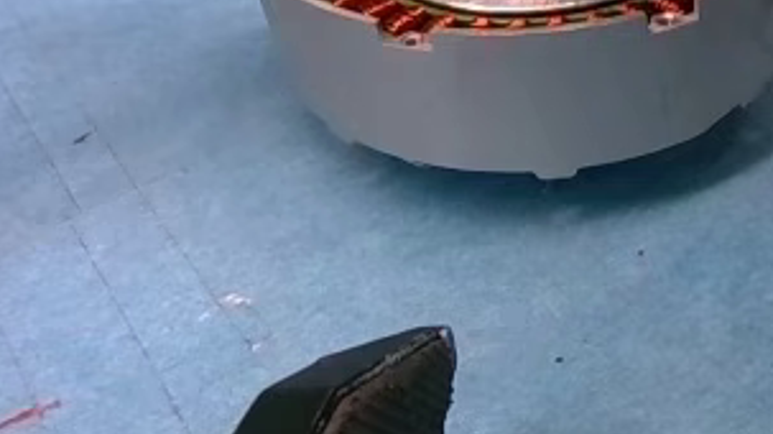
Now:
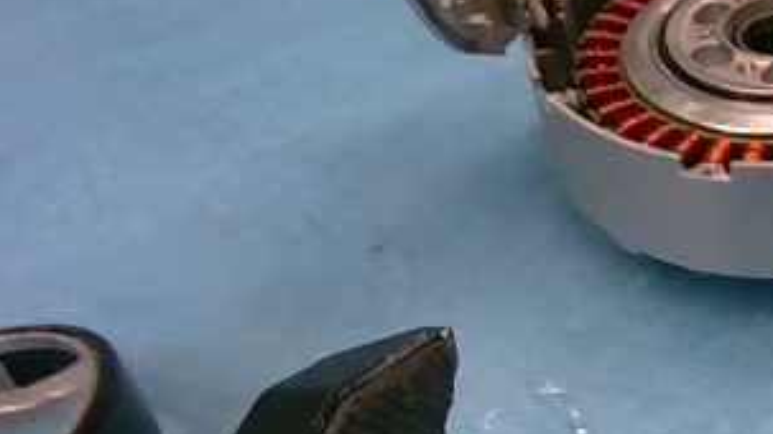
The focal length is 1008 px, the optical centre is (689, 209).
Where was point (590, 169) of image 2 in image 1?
[304, 49]
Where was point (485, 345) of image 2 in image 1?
[176, 249]
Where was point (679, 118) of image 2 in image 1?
out of view
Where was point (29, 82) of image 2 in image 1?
out of view
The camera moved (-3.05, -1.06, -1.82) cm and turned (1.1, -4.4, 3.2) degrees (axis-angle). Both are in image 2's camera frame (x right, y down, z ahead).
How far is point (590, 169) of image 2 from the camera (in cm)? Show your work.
Same point in image 1: (304, 49)
Lens distortion: small
With the camera's turn undone = (304, 49) rotated by (-1.1, 4.4, -3.2) degrees = (384, 92)
Parallax in x = 384 - 590 = -206 px
Pixels from centre = 384 - 689 = -305 px
Depth = (focal length · move right - pixels from centre · move ahead) / parallax = (1008 · (-3.05) - (-305) · (-1.82)) / (-206) = (-3074.4 - 555.1) / (-206) = -3629.5 / (-206) = 17.6 cm
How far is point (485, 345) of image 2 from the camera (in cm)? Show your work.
Same point in image 1: (176, 249)
Lens distortion: small
With the camera's turn undone = (176, 249) rotated by (-1.1, 4.4, -3.2) degrees = (273, 292)
Parallax in x = 273 - 485 = -212 px
Pixels from centre = 273 - 689 = -416 px
Depth = (focal length · move right - pixels from centre · move ahead) / parallax = (1008 · (-3.05) - (-416) · (-1.82)) / (-212) = (-3074.4 - 757.12) / (-212) = -3831.52 / (-212) = 18.1 cm
